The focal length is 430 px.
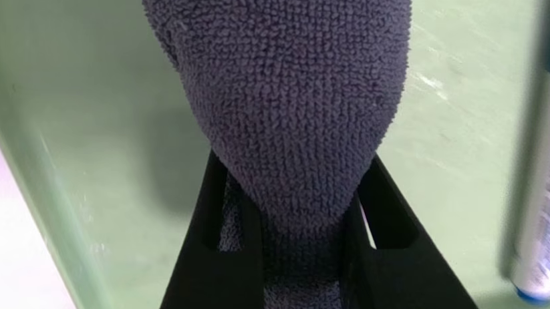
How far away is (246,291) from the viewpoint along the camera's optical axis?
0.251 ft

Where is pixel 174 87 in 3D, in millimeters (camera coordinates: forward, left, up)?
(149, 36, 23)

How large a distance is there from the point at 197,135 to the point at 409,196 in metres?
0.09

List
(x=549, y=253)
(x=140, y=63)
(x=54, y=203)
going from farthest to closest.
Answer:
1. (x=549, y=253)
2. (x=54, y=203)
3. (x=140, y=63)

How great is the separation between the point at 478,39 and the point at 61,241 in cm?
17.8

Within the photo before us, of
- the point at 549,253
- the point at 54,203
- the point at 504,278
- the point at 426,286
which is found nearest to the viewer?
the point at 426,286

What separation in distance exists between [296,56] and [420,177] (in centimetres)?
11.4

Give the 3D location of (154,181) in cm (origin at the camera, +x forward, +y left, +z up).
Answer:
(16.5, 4.7, -1.0)

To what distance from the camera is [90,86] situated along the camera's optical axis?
5.70 inches

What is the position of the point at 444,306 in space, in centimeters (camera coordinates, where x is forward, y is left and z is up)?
(7.5, -2.8, -2.6)

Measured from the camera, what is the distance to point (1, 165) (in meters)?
0.16

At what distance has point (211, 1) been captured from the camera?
8.1cm

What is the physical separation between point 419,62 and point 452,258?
9.7 cm

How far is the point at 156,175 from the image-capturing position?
16.4 cm

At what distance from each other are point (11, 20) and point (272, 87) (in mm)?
101

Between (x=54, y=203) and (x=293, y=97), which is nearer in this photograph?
(x=293, y=97)

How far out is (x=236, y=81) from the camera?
8.6 cm

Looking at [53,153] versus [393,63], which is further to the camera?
[53,153]

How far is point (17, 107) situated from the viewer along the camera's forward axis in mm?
145

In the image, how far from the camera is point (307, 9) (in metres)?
0.08

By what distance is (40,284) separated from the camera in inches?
7.21

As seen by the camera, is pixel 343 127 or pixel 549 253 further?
pixel 549 253
